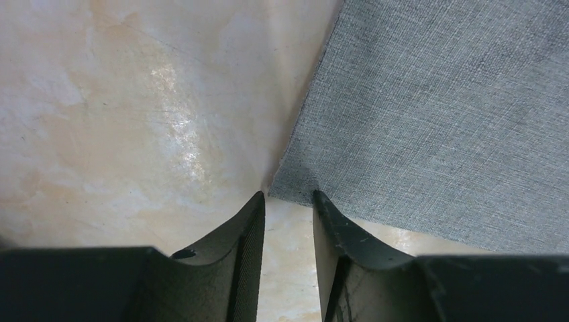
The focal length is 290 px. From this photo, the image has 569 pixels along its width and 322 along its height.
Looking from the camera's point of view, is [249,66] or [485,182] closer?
[249,66]

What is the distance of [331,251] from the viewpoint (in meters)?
0.082

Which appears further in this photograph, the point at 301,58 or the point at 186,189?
the point at 186,189

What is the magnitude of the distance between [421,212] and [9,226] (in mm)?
231

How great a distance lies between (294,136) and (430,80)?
6.3cm

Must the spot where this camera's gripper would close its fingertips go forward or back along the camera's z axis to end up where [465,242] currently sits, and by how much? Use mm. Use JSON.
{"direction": "forward", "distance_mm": 20}

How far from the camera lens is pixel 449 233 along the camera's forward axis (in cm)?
16.6

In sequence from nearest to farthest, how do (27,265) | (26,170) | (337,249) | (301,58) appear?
(27,265) < (337,249) < (301,58) < (26,170)

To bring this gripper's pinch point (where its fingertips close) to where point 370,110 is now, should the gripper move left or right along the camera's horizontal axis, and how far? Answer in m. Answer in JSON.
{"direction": "right", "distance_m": 0.036}

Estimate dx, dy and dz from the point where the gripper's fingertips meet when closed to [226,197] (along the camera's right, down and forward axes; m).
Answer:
(-0.033, 0.000, 0.005)

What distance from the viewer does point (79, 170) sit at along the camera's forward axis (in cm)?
14.5

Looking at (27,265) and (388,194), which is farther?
(388,194)

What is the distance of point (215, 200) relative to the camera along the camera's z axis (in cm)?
15.5

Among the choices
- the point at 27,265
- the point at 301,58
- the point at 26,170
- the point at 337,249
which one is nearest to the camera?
the point at 27,265

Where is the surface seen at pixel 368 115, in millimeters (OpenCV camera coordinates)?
(36, -21, 130)

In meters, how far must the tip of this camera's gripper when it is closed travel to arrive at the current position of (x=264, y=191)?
0.014

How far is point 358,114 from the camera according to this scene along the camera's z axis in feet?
0.426

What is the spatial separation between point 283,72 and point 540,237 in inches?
6.84

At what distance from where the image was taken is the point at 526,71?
0.397 ft

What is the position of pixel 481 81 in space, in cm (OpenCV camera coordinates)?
(8.2, -3.4, 12.3)

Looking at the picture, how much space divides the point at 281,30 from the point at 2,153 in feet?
0.486

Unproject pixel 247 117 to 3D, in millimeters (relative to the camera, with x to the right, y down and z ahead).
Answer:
(-19, -20, 132)

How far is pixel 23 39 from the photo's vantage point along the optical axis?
0.115m

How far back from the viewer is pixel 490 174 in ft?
0.479

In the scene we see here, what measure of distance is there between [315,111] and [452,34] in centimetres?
6.2

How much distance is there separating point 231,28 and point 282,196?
8.2 cm

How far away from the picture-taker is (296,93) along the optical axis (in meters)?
0.126
